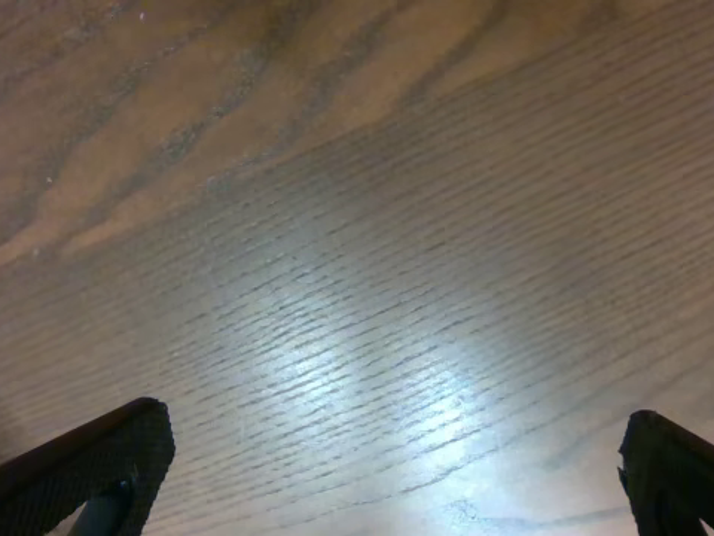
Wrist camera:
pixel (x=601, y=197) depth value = 176 millimetres
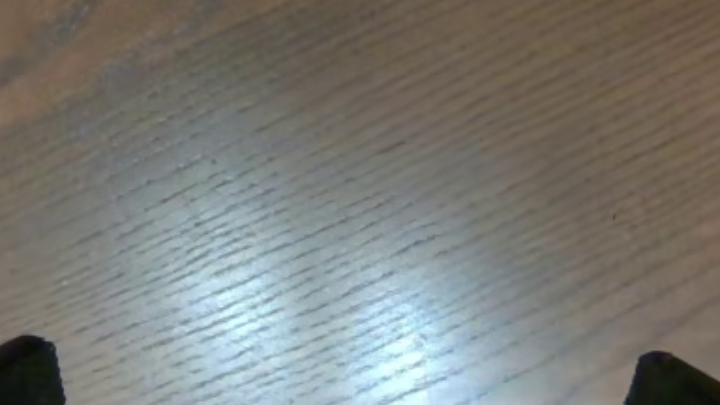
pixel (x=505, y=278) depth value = 211 millimetres
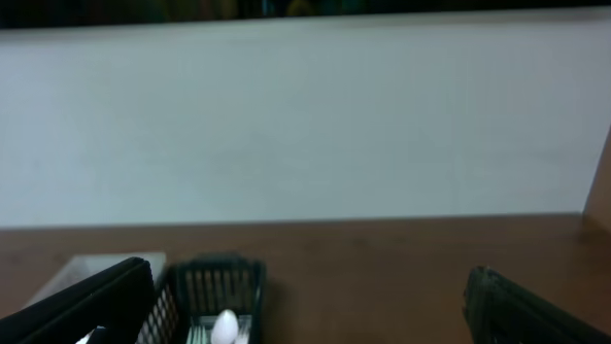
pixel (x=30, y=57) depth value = 546 millimetres
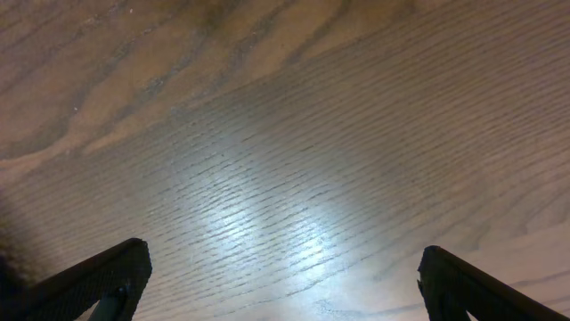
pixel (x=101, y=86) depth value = 173 millimetres
